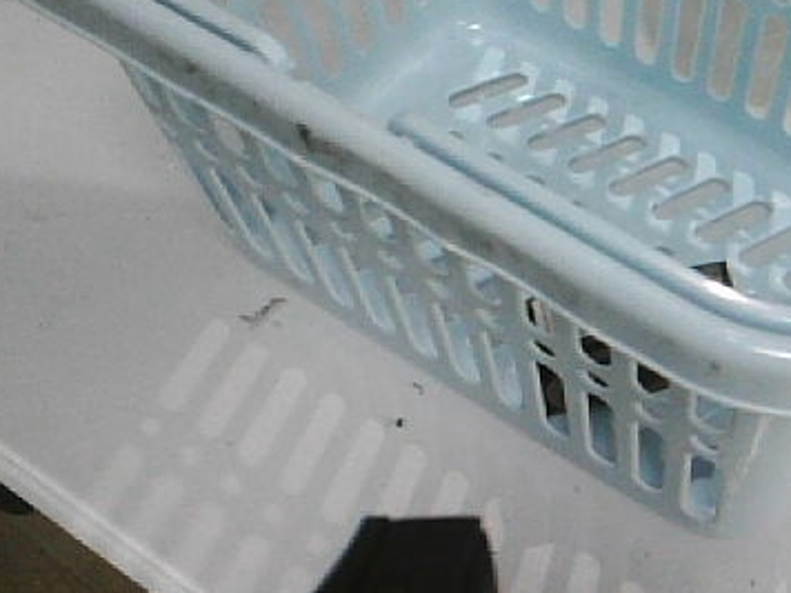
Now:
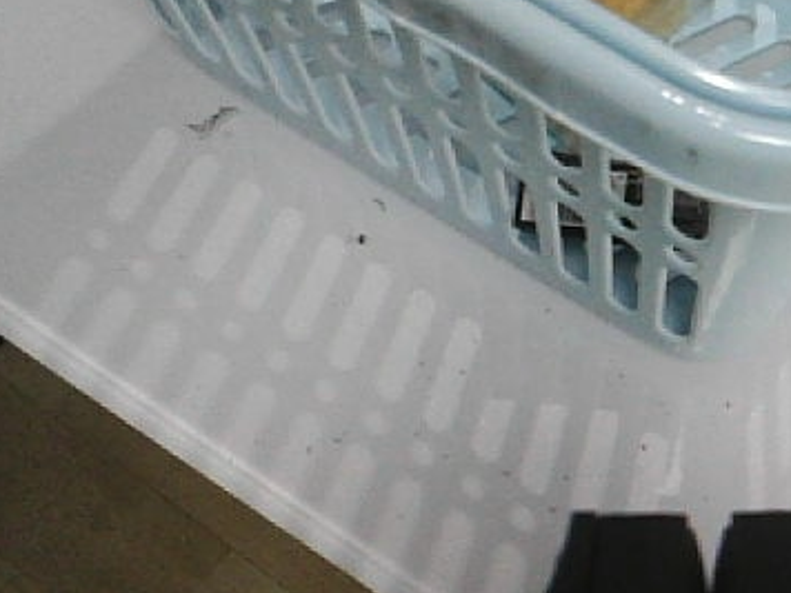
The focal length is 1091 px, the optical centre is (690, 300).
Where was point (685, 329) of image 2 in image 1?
[708, 509]
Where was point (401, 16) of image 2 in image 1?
[451, 243]
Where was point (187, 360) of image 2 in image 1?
[230, 545]
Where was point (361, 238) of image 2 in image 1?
[399, 421]
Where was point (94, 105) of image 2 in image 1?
[153, 298]
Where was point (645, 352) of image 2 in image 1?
[671, 529]
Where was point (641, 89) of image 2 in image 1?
[668, 311]
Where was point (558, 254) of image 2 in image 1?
[587, 437]
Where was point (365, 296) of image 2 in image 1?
[401, 478]
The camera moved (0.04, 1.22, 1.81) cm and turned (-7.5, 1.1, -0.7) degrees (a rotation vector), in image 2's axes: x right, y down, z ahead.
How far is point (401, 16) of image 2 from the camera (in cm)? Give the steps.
Match in image 1: (451, 243)
Lens distortion: small
With the camera's turn undone = (451, 243) rotated by (7.5, -1.1, 0.7) degrees = (427, 94)
Disparity in y = 94 − 16 = 78 px
Pixels from centre = 94 − 300 = -206 px
Depth = (focal length × move down − pixels from centre × move ahead) / disparity = (1091 × 1.22 − (-206) × 1.81) / 78 = (1331.02 − (-372.86)) / 78 = 1703.88 / 78 = 21.8 cm
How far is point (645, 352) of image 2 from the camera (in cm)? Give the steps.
Match in image 1: (671, 529)
Lens distortion: small
With the camera's turn undone = (671, 529) rotated by (7.5, -1.1, 0.7) degrees = (649, 383)
Disparity in y = 383 − 352 = 31 px
Pixels from centre = 383 − 300 = 83 px
Depth = (focal length × move down − pixels from centre × move ahead) / disparity = (1091 × 1.22 − 83 × 1.81) / 31 = (1331.02 − 150.23) / 31 = 1180.79 / 31 = 38.1 cm
